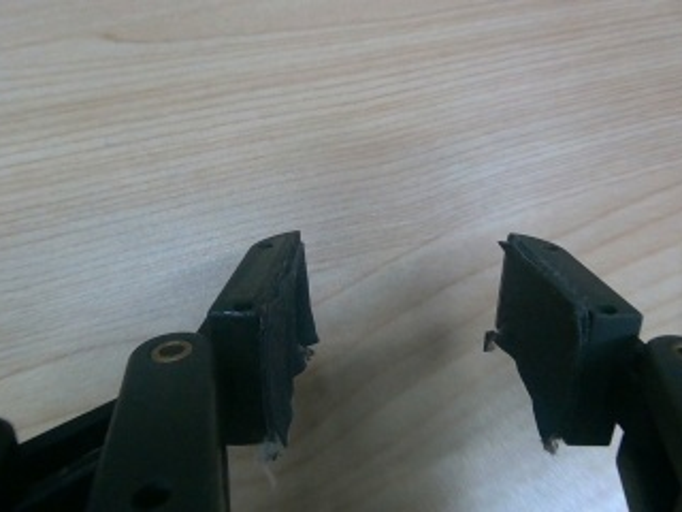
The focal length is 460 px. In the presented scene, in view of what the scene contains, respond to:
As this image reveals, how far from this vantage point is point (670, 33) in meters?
0.161

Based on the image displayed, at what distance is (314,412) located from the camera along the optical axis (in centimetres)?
11.2

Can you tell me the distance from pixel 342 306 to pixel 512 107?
0.085 metres

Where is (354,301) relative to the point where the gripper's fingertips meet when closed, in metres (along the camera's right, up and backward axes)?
(-0.011, -0.004, -0.009)

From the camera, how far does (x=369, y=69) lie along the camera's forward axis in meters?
0.149

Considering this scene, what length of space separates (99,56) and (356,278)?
0.107 meters

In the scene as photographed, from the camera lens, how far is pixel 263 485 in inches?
4.16

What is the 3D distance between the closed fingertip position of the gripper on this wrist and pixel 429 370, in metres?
0.023

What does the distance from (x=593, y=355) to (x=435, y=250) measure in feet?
0.199

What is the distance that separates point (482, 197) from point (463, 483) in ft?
0.251

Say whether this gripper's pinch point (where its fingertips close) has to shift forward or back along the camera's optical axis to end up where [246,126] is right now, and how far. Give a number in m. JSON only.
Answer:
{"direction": "forward", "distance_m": 0.026}

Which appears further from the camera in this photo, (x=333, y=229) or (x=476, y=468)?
(x=333, y=229)

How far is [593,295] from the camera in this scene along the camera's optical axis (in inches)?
2.92

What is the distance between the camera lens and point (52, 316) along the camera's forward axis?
11.7cm

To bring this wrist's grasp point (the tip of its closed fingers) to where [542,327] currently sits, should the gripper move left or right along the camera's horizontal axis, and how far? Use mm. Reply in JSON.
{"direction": "right", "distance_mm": 22}

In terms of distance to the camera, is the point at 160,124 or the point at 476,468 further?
the point at 160,124

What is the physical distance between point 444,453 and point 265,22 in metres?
0.141

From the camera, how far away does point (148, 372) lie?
6.7 centimetres

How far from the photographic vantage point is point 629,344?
0.230 ft

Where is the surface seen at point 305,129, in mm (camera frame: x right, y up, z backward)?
(-10, 38, -140)

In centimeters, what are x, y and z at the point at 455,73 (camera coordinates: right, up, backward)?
(3.7, 6.0, -15.0)

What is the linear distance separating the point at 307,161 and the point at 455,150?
4.5cm

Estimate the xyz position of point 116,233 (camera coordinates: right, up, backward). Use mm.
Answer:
(-60, 6, -125)

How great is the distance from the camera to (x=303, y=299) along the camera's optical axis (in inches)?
3.76
